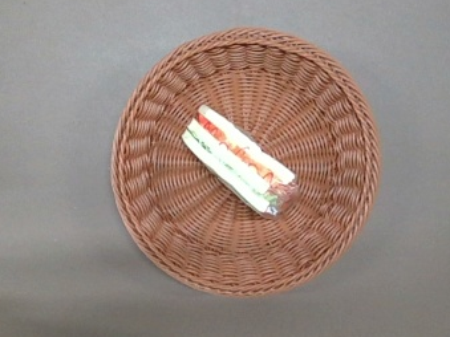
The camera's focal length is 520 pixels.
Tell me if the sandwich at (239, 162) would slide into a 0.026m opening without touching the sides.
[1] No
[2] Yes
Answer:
[1]
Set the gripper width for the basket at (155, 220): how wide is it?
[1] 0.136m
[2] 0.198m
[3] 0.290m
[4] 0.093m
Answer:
[3]
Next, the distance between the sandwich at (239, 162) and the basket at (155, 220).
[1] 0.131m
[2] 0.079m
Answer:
[1]
